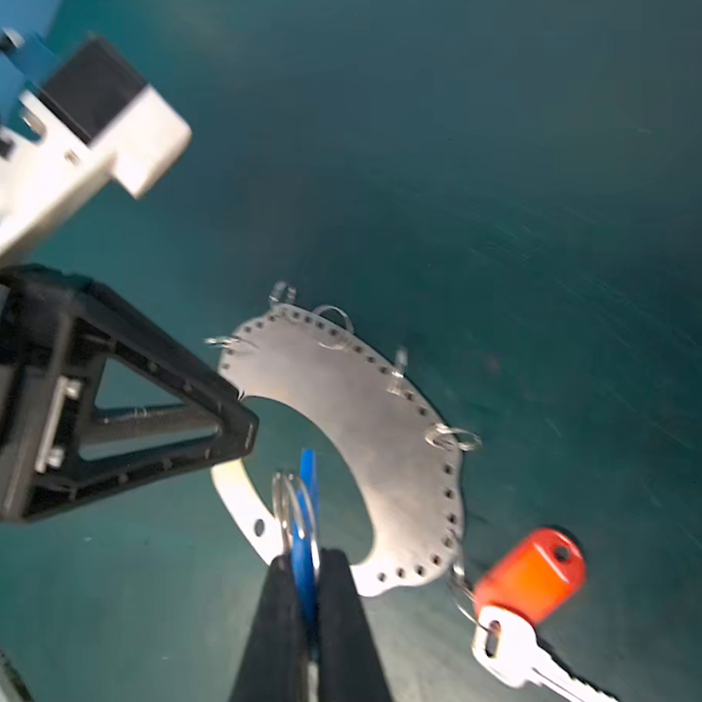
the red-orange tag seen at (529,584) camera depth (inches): 8.2
